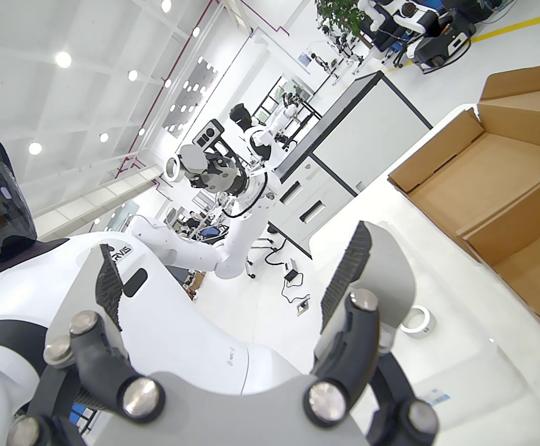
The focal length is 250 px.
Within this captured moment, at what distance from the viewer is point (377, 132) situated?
1.026 metres

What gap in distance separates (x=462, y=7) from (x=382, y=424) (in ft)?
13.960

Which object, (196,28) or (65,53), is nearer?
(65,53)

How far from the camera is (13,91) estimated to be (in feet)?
8.789

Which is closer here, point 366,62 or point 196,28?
point 366,62

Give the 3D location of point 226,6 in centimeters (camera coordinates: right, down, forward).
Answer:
(-86.0, -430.3, 475.9)

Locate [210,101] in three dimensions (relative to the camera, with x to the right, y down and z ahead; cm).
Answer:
(-140.7, -279.9, 560.0)

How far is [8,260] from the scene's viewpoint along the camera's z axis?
35.1 centimetres

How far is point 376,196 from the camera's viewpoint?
0.766 m

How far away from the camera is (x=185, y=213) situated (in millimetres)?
5568

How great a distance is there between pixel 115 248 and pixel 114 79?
5119 millimetres

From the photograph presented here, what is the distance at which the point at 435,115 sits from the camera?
238.7cm

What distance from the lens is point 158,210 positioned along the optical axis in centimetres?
559.8

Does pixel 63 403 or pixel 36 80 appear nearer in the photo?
pixel 63 403

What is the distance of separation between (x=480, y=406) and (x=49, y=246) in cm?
65.7

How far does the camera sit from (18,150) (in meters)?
3.193

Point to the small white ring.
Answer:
[418, 321]

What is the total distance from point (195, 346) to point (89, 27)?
4677mm
